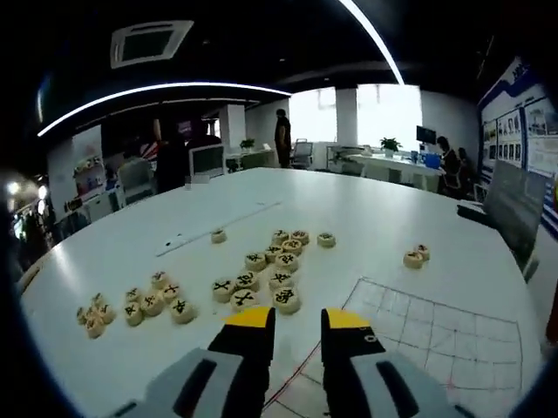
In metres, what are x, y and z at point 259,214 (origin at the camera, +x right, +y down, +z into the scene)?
(-0.068, -0.024, 0.383)

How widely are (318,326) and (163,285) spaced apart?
187mm

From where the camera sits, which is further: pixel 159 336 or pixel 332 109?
pixel 332 109

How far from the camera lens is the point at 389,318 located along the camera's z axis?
14.0cm

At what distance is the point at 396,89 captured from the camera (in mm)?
2960

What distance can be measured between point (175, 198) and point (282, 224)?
1.549ft

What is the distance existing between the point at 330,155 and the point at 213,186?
4477mm

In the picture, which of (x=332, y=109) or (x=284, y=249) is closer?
(x=284, y=249)

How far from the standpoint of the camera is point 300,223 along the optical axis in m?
0.338

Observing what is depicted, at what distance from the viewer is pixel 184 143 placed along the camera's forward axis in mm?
1757

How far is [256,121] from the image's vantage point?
586.7 centimetres

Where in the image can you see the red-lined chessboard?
(436, 331)

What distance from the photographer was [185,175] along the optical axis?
69.54 inches

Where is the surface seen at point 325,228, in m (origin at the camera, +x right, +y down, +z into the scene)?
(0.058, 0.005, 0.314)

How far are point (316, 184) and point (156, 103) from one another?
5237 millimetres

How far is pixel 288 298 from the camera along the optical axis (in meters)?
0.162

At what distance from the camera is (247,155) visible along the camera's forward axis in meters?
3.756
